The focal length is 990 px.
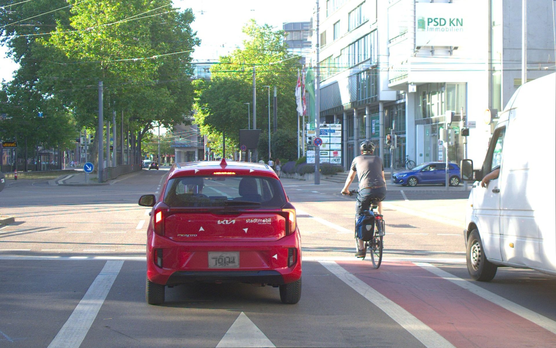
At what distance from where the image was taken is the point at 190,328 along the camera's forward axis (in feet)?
29.0

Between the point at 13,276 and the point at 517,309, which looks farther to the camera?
the point at 13,276

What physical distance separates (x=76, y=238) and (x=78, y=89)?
2051 inches

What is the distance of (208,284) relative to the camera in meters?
10.2

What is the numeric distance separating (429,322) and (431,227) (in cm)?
1321

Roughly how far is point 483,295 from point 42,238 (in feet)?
30.6

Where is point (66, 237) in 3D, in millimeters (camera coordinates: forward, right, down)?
(18523, -3910, 1244)

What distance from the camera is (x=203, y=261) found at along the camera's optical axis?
9.85m

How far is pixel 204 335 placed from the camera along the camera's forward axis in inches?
337

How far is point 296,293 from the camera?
10.2 meters

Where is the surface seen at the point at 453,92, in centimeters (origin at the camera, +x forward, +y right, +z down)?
(7227, 1295, -560)

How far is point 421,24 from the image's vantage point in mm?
71427

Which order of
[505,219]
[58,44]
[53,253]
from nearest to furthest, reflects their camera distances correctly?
[505,219] → [53,253] → [58,44]

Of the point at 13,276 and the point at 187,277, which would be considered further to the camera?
the point at 13,276

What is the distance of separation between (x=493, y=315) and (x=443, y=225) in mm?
13945

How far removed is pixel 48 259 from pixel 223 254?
5.47 meters

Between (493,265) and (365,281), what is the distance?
5.36 feet

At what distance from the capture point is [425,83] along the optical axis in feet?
235

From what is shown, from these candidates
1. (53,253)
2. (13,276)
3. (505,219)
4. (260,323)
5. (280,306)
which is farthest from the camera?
(53,253)

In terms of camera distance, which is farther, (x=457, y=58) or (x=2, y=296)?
(x=457, y=58)

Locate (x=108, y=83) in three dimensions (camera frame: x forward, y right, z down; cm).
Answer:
(6654, -1123, -576)

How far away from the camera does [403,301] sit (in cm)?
1083

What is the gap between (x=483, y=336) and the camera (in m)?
8.72
